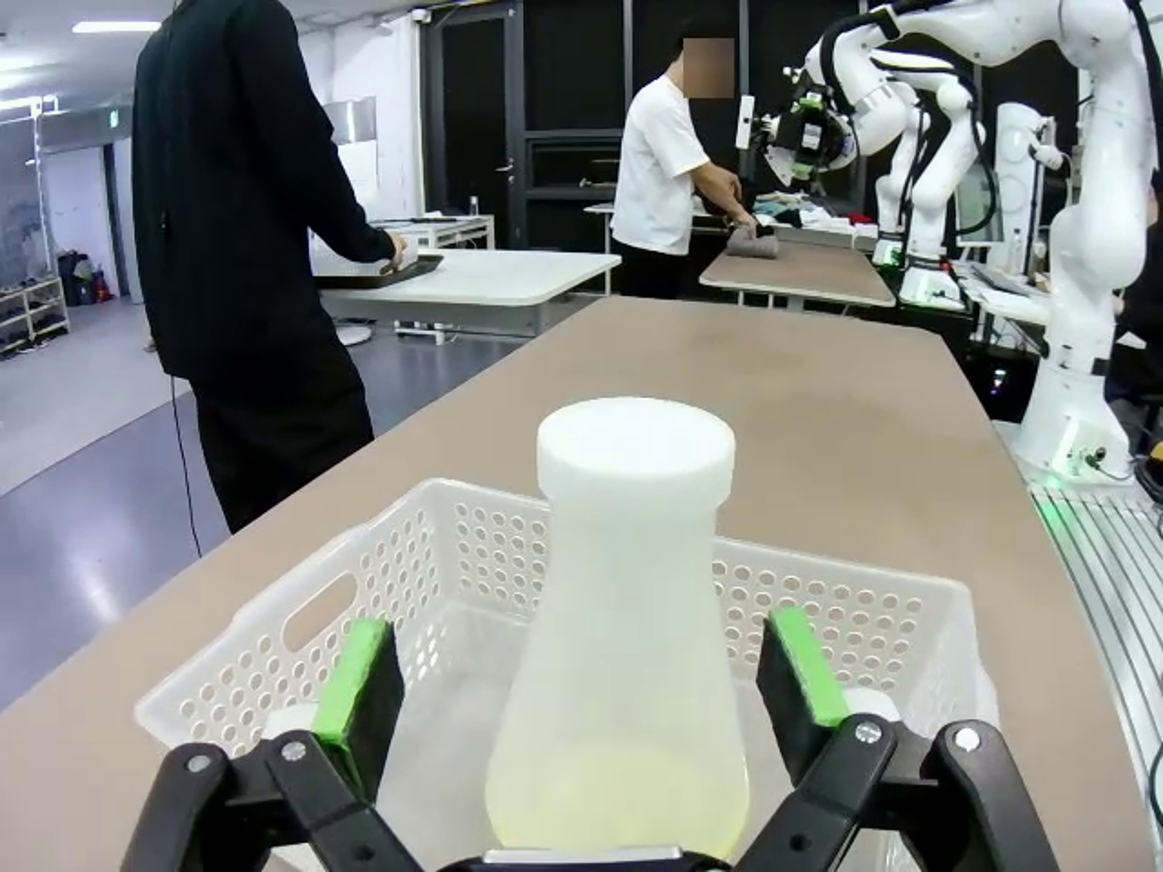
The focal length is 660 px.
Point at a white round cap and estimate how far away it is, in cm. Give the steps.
Location: (656, 453)
Edge pixels: (539, 448), (733, 459)
Size in the image = √((733 − 539)² + (459 − 448)²) = 194 px
Actual size ≈ 4.8 cm
Depth = focal length × actual size / size in the image = 660 × 4.8 / 194 = 16.3 cm
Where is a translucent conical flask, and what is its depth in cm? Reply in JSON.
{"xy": [620, 743], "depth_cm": 17.3}
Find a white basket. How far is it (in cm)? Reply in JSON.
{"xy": [449, 564], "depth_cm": 36.6}
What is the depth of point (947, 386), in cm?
73.6
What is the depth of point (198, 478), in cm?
247.2
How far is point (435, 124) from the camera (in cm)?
501.5
